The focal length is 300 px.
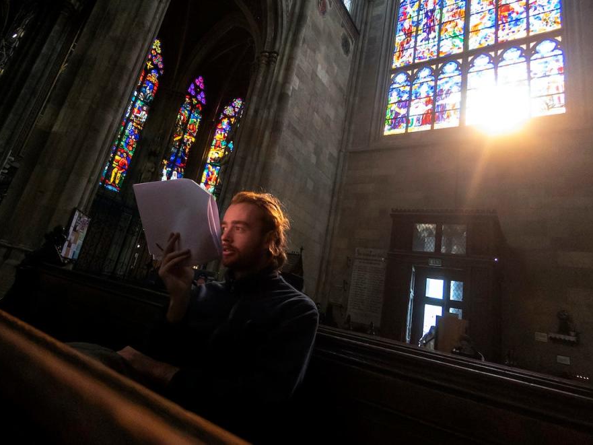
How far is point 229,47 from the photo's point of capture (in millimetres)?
13922

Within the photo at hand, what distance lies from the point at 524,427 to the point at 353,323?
238 inches

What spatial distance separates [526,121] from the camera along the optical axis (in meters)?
7.14

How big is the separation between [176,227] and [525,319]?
7.04 metres

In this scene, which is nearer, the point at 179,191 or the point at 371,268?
the point at 179,191

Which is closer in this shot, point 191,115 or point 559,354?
point 559,354

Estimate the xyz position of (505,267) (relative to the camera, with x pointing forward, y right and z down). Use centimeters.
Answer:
(630, 430, 93)

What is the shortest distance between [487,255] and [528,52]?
598 cm

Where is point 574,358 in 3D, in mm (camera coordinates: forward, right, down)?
(5267, 4770, 2332)

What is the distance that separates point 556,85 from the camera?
7.21m

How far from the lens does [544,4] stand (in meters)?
7.97

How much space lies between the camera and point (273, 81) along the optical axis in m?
6.90

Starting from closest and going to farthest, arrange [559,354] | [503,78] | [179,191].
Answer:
1. [179,191]
2. [559,354]
3. [503,78]

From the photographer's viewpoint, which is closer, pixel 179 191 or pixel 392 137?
pixel 179 191

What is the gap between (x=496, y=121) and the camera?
7553mm

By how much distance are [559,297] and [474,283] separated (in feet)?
6.14

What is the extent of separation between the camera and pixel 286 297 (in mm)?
1063

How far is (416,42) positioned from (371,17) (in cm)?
201

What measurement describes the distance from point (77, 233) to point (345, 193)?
637 cm

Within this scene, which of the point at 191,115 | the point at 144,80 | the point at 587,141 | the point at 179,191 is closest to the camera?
the point at 179,191

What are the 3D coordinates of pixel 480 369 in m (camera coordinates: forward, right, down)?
(0.96, 0.58, 0.46)

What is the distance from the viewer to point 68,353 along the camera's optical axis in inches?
13.8

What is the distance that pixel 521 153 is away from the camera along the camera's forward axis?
22.8ft
